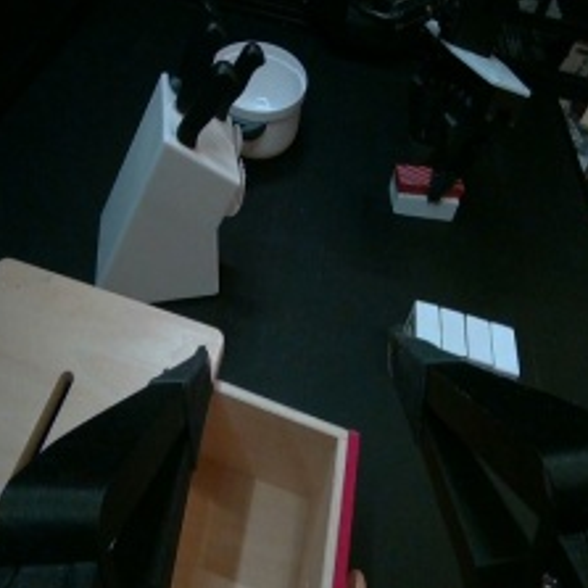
[request] Estimate the distance between the camera and the wooden box at pixel (259, 526). Write null for anything that's not in the picture.
[reply] 0.274 m.
[request] For this image, determine the depth of the surface at (497, 576).
[reply] 0.100 m.
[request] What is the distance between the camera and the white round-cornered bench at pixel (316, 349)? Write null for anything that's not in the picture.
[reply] null
